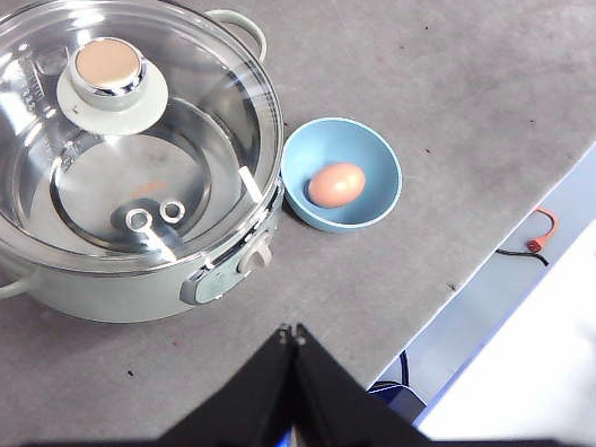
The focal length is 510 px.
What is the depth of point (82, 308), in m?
0.384
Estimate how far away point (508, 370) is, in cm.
52.3
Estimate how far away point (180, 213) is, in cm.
41.6
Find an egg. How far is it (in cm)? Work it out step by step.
Position in the image: (335, 184)
Opposite edges: (308, 185), (364, 185)
Apparent span = 364 - 308 = 56 px
Real span ≈ 5.4 cm
Depth = focal length × real span / apparent span = 510 × 5.4 / 56 = 49.2 cm
